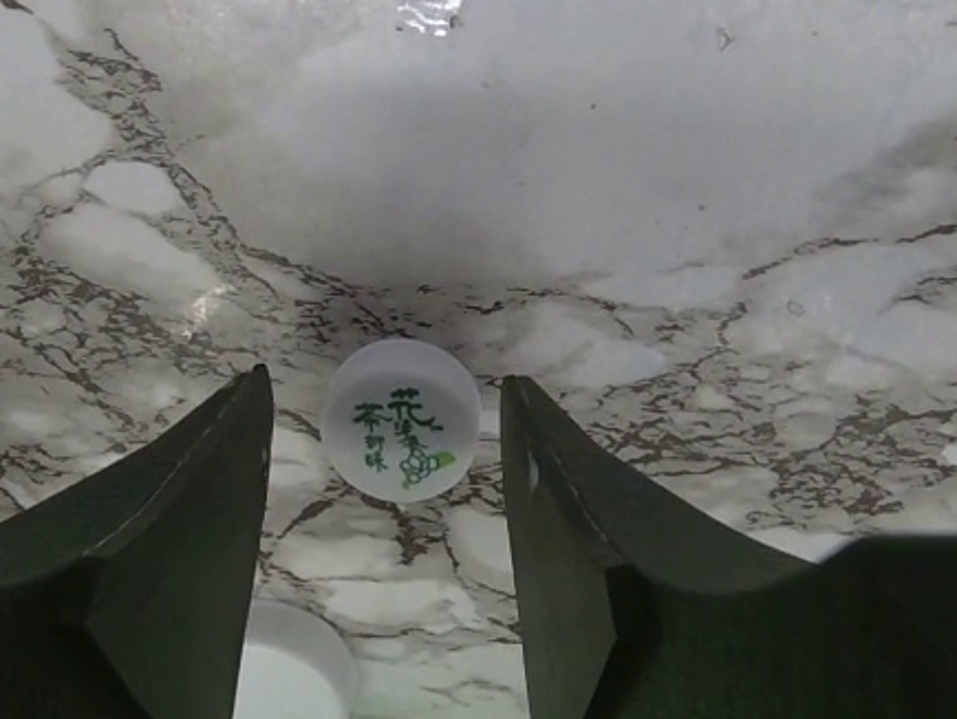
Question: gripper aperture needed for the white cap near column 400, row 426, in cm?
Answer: 2.7 cm

